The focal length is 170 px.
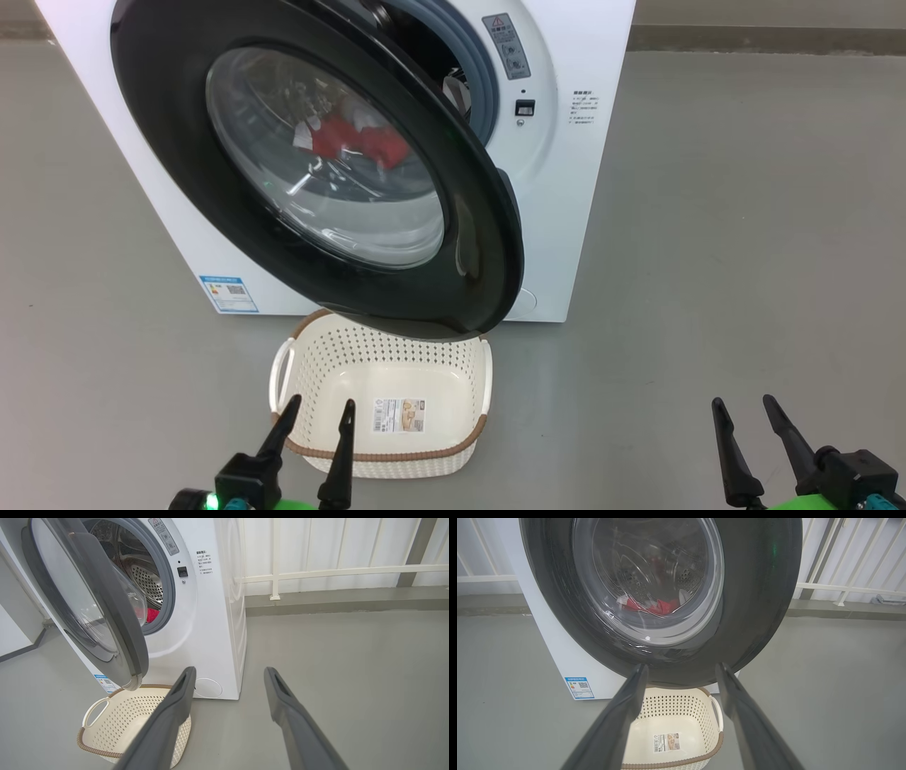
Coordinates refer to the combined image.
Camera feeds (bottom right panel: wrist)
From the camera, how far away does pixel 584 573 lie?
39.4 centimetres

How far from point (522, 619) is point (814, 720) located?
1.82 m

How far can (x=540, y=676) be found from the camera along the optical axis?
0.75 m

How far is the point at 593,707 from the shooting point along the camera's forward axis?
0.64 meters

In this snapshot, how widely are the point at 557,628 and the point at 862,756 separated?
1023 millimetres

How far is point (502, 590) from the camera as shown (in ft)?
4.15

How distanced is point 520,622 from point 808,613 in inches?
87.63

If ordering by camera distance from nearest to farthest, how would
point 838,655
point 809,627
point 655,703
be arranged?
point 655,703 < point 838,655 < point 809,627

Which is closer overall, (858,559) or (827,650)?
(827,650)

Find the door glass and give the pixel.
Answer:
[659,607]

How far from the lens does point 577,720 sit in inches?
23.34

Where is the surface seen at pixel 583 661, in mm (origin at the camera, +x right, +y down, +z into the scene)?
(-306, 26, 521)

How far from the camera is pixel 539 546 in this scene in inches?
12.29

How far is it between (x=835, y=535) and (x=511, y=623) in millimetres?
2430

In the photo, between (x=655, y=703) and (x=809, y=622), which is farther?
(x=809, y=622)

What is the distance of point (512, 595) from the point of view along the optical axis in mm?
1299

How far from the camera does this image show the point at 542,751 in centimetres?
50.3

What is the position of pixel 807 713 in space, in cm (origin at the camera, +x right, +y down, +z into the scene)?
(49.4, 23.9, 66.3)
